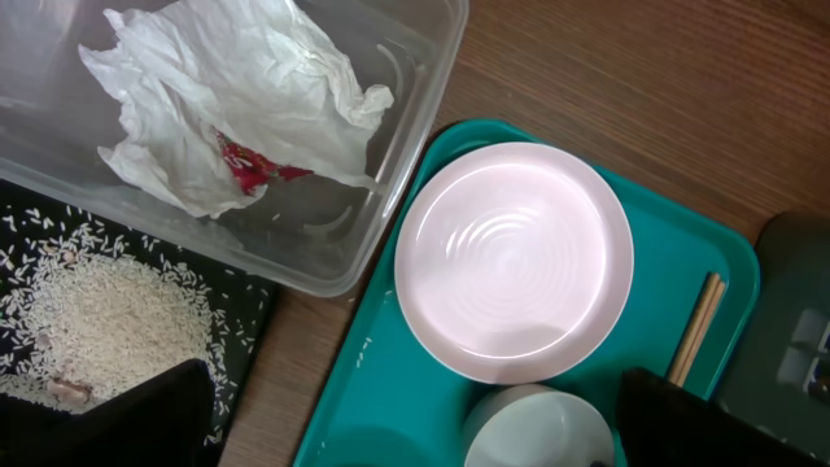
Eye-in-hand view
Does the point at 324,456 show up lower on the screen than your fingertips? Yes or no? Yes.
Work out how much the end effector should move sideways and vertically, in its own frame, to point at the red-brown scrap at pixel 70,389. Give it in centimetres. The alignment correction needed for the red-brown scrap at pixel 70,389 in the gripper frame is 26.0 centimetres to the left and 17.0 centimetres down.
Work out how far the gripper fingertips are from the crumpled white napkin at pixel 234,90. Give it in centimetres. I'd put it at 23.6 centimetres.
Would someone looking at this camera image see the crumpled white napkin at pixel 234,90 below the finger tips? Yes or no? No.
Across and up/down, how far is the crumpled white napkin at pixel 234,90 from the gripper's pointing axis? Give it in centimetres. It's 11.4 centimetres to the left and 3.8 centimetres up.
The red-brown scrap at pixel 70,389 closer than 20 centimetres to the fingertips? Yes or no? no
